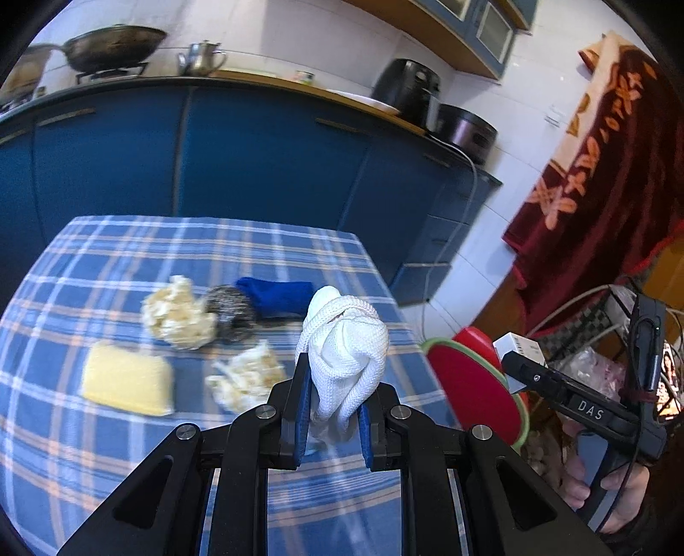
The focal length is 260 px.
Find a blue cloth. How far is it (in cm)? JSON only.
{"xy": [278, 293], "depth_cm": 26.2}
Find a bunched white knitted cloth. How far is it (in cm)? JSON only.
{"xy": [343, 346], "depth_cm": 9.1}
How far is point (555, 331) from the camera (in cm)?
73.8
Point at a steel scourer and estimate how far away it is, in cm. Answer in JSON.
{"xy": [229, 308], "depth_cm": 22.5}
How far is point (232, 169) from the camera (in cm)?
51.4
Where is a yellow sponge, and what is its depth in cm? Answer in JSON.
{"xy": [126, 382], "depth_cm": 14.9}
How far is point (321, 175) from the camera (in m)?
0.638
